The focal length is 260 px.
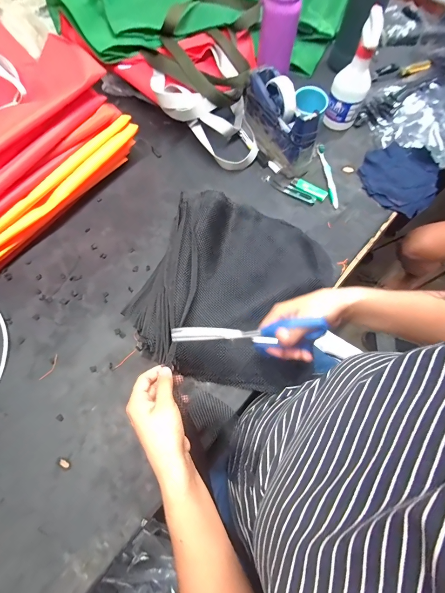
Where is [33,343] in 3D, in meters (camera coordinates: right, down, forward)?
(-0.315, 0.078, 0.437)

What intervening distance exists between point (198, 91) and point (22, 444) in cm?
73.4

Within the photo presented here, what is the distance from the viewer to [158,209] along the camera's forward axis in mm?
544

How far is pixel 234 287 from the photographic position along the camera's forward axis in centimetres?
44.0

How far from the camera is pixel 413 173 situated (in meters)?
0.58

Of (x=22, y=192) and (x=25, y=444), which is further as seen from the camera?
(x=22, y=192)

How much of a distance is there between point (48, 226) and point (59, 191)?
7.4cm

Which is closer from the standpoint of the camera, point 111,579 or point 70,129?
point 70,129

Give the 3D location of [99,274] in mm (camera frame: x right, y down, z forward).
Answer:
(-229, -41, 491)

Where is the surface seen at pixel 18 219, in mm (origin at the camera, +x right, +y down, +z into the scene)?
(-372, -140, 479)

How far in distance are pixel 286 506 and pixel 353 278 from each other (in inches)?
53.87

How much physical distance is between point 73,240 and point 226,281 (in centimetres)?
32.1

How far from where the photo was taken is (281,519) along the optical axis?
0.22 meters

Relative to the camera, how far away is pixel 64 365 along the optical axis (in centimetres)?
42.6

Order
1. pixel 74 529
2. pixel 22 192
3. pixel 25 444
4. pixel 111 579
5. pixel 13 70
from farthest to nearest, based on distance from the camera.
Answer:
1. pixel 111 579
2. pixel 13 70
3. pixel 22 192
4. pixel 25 444
5. pixel 74 529

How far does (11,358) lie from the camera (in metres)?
0.43

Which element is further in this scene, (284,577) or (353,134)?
(353,134)

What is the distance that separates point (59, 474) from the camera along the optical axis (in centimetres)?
37.0

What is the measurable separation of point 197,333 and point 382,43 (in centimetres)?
105.9

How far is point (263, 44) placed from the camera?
0.59 meters

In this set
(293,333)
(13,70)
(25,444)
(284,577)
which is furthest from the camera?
(13,70)

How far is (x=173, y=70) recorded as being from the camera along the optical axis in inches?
21.96

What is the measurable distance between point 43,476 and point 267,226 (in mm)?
527
